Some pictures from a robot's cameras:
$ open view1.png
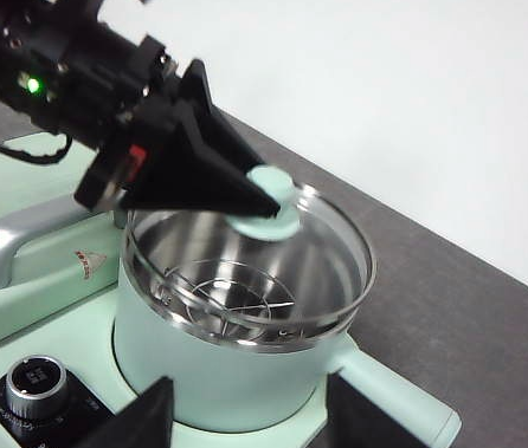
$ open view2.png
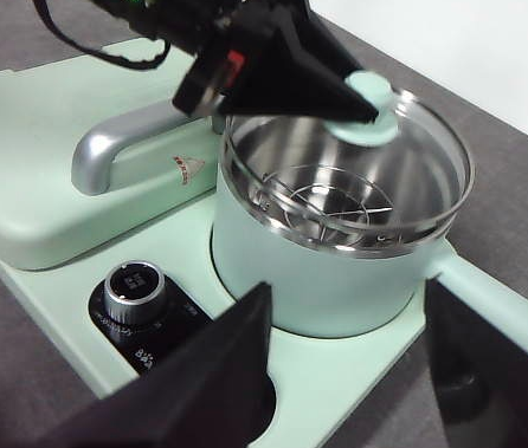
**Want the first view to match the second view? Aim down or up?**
down

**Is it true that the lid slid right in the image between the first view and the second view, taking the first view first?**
yes

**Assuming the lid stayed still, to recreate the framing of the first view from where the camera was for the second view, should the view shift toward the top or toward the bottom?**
toward the top

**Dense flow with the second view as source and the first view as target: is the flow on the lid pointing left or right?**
left

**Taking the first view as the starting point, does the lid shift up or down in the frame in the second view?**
up

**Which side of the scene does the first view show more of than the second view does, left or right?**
right

